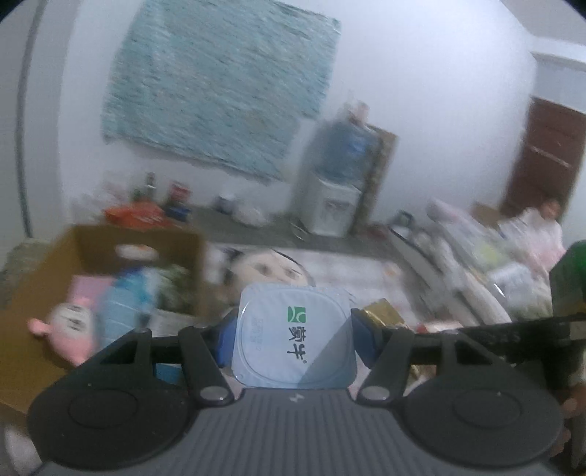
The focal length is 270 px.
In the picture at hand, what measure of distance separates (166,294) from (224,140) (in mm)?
1464

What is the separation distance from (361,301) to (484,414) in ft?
1.858

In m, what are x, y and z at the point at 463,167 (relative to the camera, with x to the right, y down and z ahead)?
(1.560, -0.727, 2.106)

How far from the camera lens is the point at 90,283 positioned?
394mm

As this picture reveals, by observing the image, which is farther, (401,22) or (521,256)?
(401,22)

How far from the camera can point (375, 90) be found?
1640mm

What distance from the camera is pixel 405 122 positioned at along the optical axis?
1.798 metres

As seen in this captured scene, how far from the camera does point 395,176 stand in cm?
199.9

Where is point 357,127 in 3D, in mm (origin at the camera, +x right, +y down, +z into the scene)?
(389, -738, 1572)

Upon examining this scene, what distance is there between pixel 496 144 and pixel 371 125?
1.557 m

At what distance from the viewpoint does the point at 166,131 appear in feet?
4.884

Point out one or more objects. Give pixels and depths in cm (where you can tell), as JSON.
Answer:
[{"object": "pink plush", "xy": [70, 326], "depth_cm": 26.3}, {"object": "person", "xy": [546, 219]}, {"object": "pale blue packet", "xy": [275, 322], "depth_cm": 12.1}, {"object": "gold tissue pack", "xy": [383, 311]}, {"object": "open cardboard box", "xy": [37, 293]}, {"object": "water dispenser", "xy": [337, 205]}]

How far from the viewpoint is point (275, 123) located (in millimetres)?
1666

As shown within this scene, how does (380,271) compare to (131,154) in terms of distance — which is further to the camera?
(131,154)

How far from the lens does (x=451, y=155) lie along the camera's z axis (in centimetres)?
201.6

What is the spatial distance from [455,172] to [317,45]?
63.52 inches

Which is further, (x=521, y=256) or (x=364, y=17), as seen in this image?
(x=364, y=17)

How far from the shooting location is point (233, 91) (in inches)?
58.39
